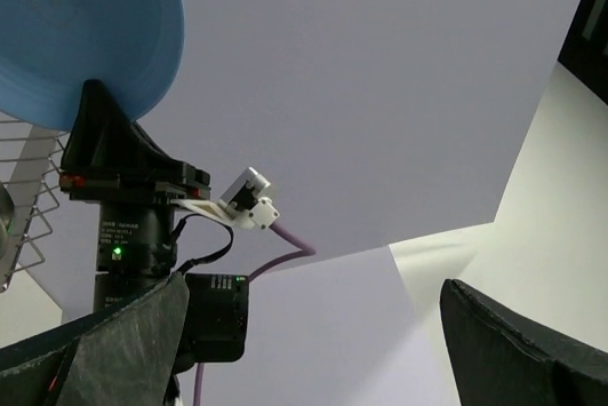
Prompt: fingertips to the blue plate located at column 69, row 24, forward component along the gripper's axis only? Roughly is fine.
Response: 0.25 m

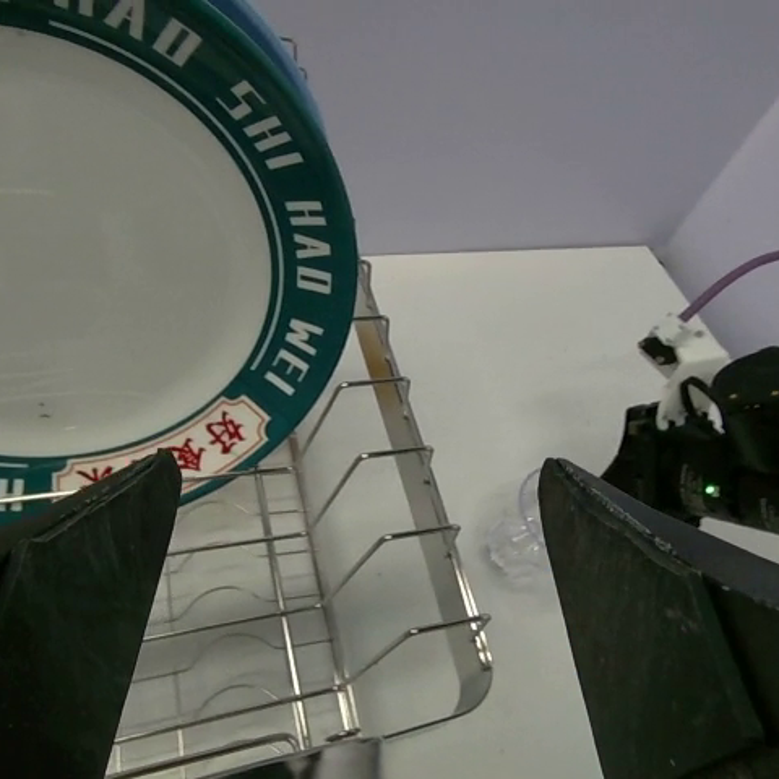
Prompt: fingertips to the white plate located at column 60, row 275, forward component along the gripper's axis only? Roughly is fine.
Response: 0.08 m

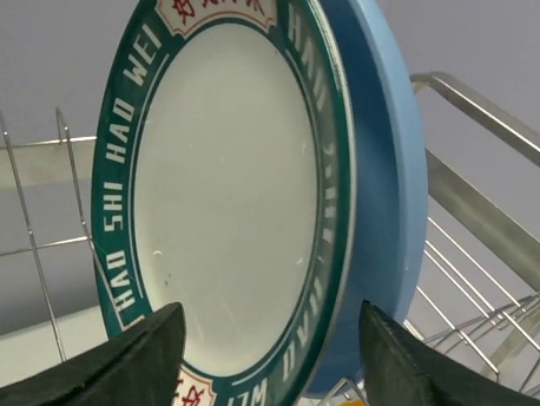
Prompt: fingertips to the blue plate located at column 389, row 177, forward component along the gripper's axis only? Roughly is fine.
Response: 0.02 m

